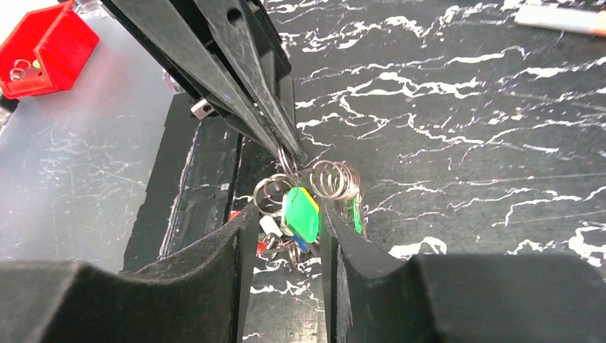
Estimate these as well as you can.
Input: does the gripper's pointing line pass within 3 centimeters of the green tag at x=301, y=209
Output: Yes.
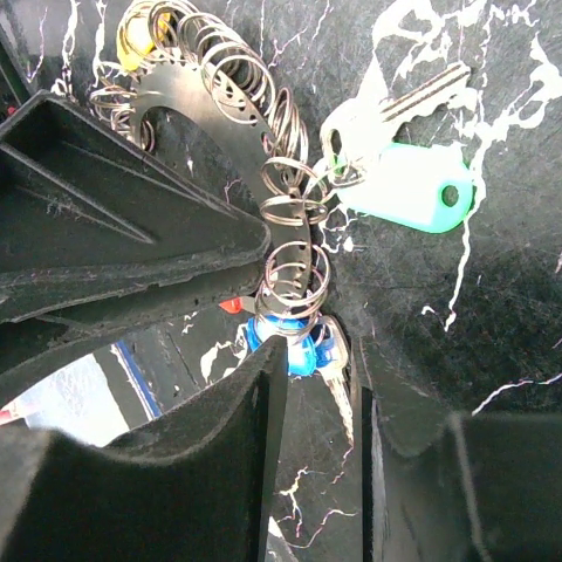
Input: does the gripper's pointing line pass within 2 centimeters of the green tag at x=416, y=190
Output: No.
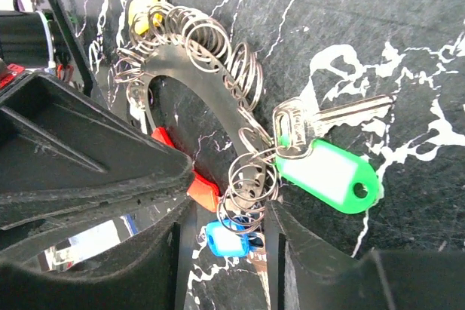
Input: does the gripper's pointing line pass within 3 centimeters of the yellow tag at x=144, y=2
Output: No.
